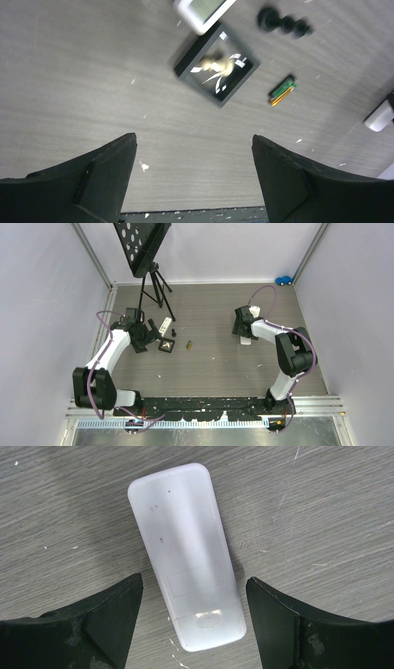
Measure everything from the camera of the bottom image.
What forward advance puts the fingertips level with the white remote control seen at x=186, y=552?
0.007 metres.

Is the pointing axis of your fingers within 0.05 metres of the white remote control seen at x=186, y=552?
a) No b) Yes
b

